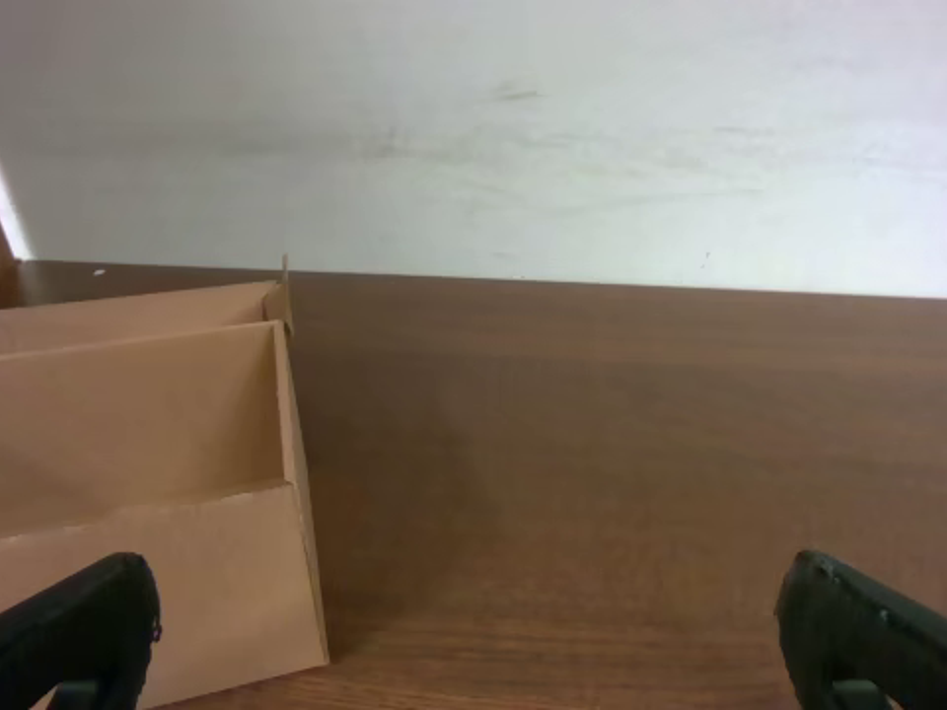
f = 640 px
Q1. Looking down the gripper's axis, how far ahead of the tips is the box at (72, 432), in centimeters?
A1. Estimated 20.4 cm.

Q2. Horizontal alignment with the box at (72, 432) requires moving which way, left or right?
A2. Confirmed: left.

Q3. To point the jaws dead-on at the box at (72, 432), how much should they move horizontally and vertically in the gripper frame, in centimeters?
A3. Go 20.7 cm left and 10.6 cm down.

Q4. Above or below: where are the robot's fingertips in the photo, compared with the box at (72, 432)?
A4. The robot's fingertips appear below the box at (72, 432) in the photo.

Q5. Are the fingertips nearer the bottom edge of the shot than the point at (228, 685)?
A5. No.

